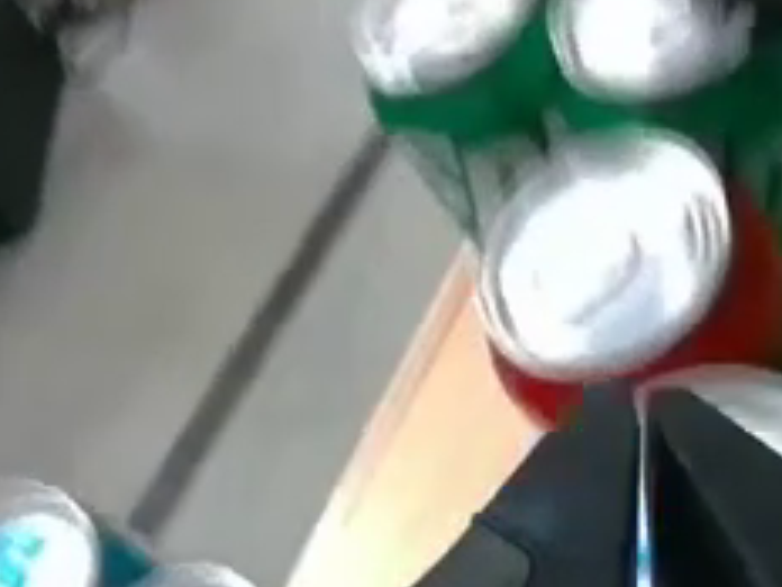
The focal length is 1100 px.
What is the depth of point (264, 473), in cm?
154.9
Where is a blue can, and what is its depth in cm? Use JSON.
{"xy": [38, 565], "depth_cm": 20.5}
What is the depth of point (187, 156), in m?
2.131
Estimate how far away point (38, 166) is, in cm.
232.5
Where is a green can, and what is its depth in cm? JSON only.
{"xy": [652, 42], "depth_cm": 23.9}
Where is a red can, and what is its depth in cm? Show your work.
Pixel: (632, 281)
Endpoints: (480, 302), (772, 233)
Apparent span = sqrt((772 - 480)^2 + (302 - 233)^2) = 300 px
Actual span: about 5.8 cm
Depth = focal length * actual span / apparent span = 1100 * 5.8 / 300 = 21.3 cm
